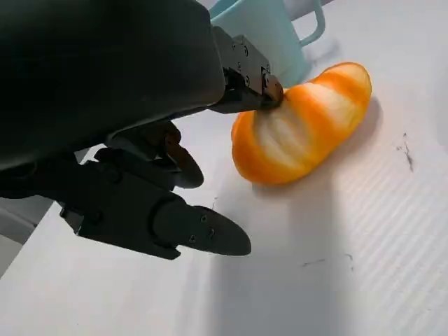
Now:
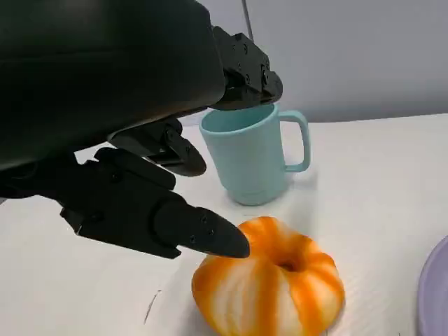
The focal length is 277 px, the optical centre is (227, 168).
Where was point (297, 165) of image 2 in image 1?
[312, 35]
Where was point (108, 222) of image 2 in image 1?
on the gripper
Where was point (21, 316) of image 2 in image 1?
[98, 271]
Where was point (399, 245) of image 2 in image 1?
out of view
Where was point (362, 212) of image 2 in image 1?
[401, 44]
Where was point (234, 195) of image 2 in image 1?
hidden
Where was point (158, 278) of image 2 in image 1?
[211, 190]
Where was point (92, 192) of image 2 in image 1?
on the gripper
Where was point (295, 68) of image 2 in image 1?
out of view
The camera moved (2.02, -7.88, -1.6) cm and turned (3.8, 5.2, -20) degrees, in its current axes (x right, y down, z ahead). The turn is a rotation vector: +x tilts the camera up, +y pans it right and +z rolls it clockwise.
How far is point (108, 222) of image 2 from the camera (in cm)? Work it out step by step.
In image 1: it moves with the camera, so can't triangulate
Depth ≈ 8.8 cm
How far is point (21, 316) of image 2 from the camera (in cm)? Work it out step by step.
In image 1: (98, 271)
Lens distortion: small
Without the rotation = (98, 271) rotated by (-3.8, -5.2, 20) degrees = (29, 239)
Shift in y = 239 - 316 = -77 px
Pixels from centre = 239 - 168 = 71 px
Depth = (focal length * move down - pixels from centre * move ahead) / shift = (277 * (-7.88) - 71 * (-1.6)) / (-77) = (-2182.76 - (-113.6)) / (-77) = -2069.16 / (-77) = 26.9 cm
